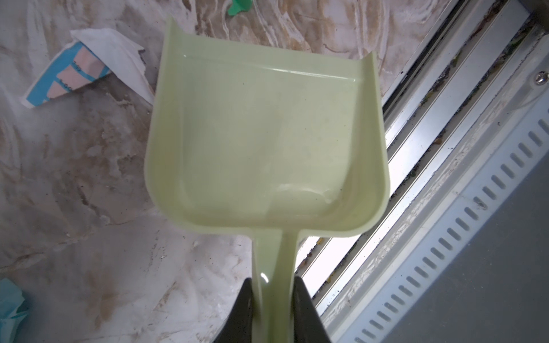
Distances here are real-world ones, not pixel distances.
distance from the point at (x=490, y=155) to the point at (x=214, y=306): 27.6 centimetres.
the point at (x=300, y=83) z-depth: 12.4 centimetres.
the point at (x=92, y=281) depth value: 17.4 centimetres.
the point at (x=92, y=25) distance to camera: 14.0 centimetres.
the point at (x=214, y=306) depth (from camera): 18.4 centimetres.
